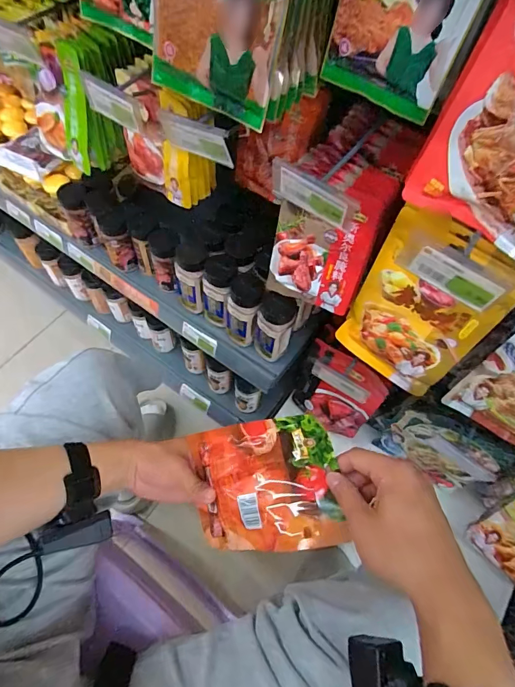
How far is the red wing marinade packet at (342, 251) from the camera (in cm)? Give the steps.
Edge pixels: (372, 168), (315, 305)
Actual size ≈ 19.4 cm
Size in the image = √((372 - 315)² + (305 - 168)²) = 148 px
Focal length ≈ 400 px
Depth = focal length · actual size / size in the image = 400 · 19.4 / 148 = 52.4 cm
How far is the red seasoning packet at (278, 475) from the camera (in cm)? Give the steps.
Edge pixels: (198, 475), (334, 453)
Actual size ≈ 13.8 cm
Size in the image = √((334 - 198)² + (475 - 453)²) = 138 px
Depth = focal length · actual size / size in the image = 400 · 13.8 / 138 = 40.0 cm
